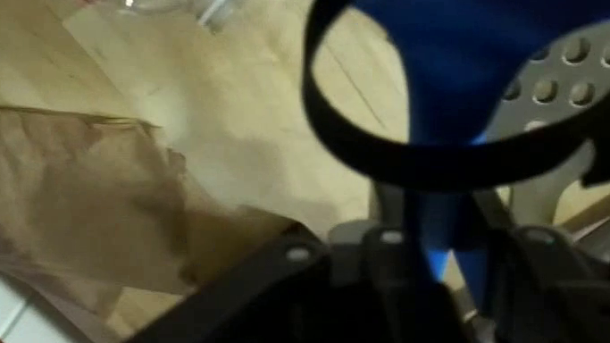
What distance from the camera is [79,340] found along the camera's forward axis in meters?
0.565

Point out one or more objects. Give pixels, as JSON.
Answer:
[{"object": "broad-headed blue spatula", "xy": [456, 29]}]

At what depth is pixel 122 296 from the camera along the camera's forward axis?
0.481 metres

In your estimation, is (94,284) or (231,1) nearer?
(231,1)

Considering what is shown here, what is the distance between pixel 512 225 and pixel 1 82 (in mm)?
338

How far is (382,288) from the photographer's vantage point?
105 mm

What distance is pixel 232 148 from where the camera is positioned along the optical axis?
382 millimetres

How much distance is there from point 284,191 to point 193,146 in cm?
6.0

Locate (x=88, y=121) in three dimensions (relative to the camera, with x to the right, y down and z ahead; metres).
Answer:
(-0.128, -0.029, 0.387)

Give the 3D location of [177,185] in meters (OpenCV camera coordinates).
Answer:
(-0.079, 0.008, 0.406)

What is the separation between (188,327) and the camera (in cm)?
10.2

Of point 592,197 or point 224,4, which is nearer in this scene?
point 224,4

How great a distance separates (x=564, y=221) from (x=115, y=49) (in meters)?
0.267

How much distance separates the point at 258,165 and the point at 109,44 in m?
0.108

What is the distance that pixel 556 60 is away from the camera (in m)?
0.303

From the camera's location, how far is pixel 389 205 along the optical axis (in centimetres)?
14.8

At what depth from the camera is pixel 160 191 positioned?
1.345 ft

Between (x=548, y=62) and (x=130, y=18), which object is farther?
(x=130, y=18)
